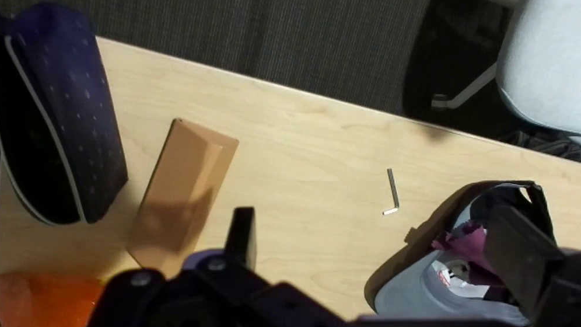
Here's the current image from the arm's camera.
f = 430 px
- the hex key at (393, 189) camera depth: 534 millimeters.
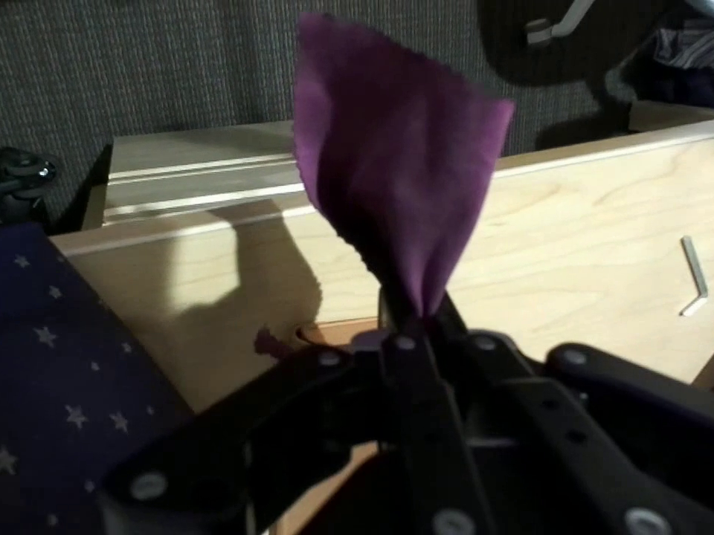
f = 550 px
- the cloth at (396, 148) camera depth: 141 millimeters.
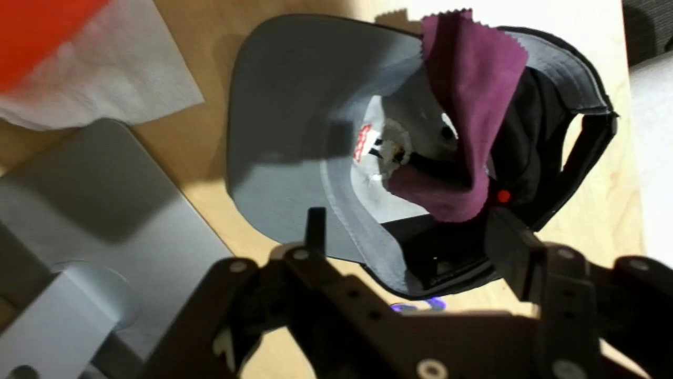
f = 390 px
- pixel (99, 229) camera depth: 323 millimeters.
